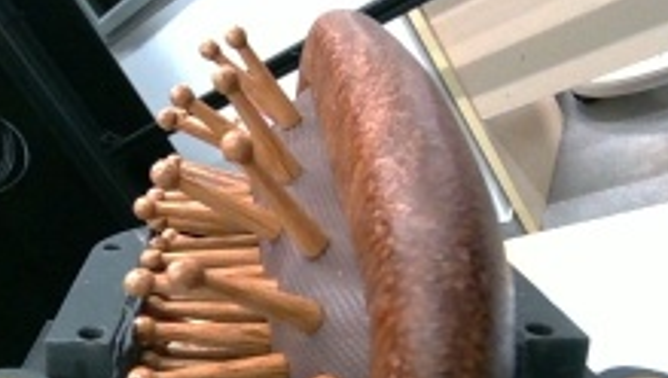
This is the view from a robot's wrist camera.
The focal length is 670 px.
Which one's further back, the point at (154, 123) or the point at (526, 150)? The point at (526, 150) is more distant.
For this image, is the camera closer to the point at (199, 7) or not, when compared with the point at (114, 294)? (Y/N) N
Is the point at (620, 233) or the point at (361, 56) the nearer one? I'd say the point at (361, 56).
Depth estimate for the point at (517, 196), please. The point at (517, 196) sits about 1.61 meters away.
